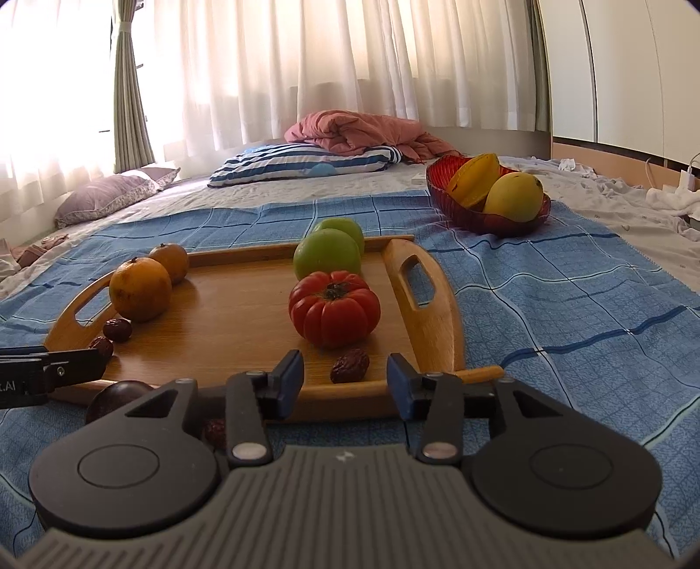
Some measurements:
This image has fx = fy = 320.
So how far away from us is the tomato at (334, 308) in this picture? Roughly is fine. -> 8 inches.
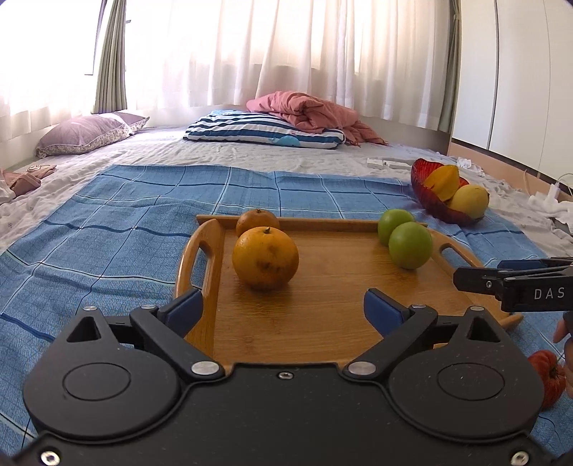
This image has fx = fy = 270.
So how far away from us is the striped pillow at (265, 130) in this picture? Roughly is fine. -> 43 inches.
